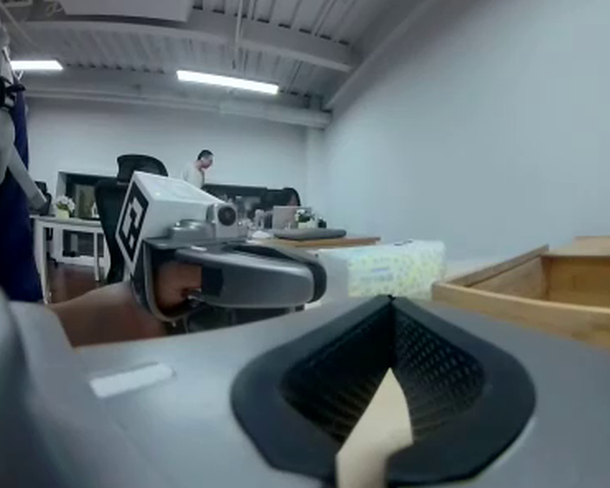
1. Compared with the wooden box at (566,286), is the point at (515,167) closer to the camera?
no
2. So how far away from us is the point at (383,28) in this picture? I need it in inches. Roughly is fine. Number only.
69
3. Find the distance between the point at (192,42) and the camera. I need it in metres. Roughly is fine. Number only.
2.50
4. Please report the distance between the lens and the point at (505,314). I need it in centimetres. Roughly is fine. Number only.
11
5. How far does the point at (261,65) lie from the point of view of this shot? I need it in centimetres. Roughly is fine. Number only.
306
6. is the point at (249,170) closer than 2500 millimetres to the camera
no
